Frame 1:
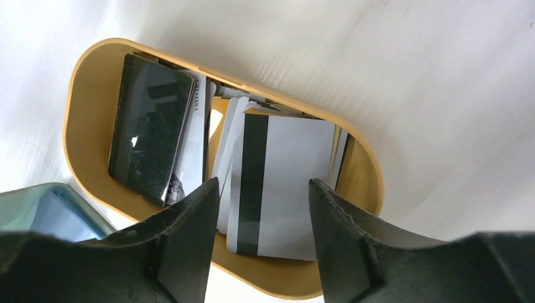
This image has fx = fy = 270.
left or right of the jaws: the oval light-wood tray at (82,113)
Left.
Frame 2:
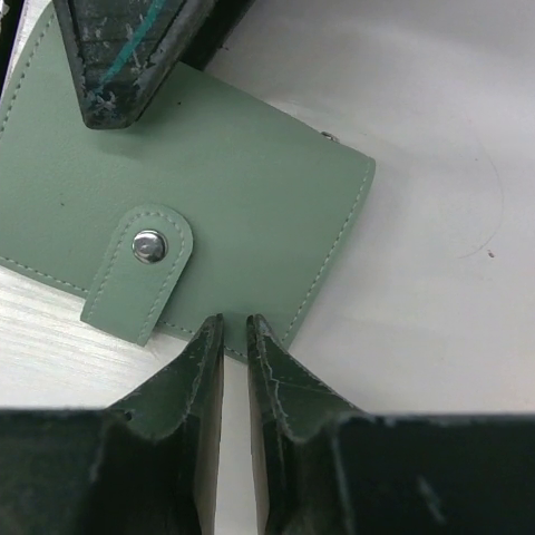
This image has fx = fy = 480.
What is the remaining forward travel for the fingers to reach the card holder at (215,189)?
25 millimeters.
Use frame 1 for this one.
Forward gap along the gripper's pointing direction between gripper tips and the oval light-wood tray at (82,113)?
46 millimeters.
